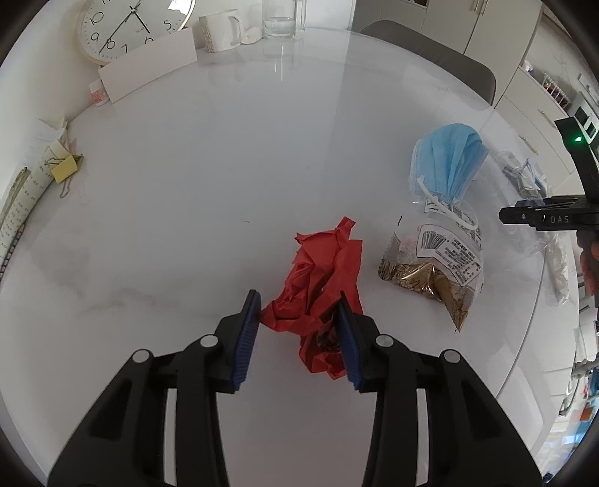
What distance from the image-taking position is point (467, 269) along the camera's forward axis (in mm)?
133

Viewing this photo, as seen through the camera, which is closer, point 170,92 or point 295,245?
point 295,245

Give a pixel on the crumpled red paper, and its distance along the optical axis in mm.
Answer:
(325, 289), 105 mm

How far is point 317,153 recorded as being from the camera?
0.688 feet

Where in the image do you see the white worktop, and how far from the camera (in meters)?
[210, 180], 0.191 meters

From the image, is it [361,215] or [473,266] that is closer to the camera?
[473,266]

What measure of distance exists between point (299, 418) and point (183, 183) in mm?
211

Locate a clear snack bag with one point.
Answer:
(438, 262)

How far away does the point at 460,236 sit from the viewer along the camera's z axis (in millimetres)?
135

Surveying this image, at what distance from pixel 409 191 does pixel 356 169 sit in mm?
55

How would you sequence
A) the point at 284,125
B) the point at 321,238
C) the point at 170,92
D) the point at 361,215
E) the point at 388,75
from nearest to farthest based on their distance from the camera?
the point at 321,238, the point at 361,215, the point at 284,125, the point at 170,92, the point at 388,75

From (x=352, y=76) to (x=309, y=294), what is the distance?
1.187 feet

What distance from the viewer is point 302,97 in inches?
10.04

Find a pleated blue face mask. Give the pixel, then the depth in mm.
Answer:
(449, 157), 163 mm

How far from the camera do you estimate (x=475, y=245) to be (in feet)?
0.446

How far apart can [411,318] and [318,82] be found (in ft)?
1.052

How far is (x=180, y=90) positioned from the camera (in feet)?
0.875

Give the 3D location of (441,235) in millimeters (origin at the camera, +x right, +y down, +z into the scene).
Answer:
(100, -6, 135)

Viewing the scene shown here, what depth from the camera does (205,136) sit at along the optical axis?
0.217 meters

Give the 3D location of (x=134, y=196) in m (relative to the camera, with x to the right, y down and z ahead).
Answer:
(-0.157, -0.046, 0.182)

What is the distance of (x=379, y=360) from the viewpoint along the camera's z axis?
2.72 inches
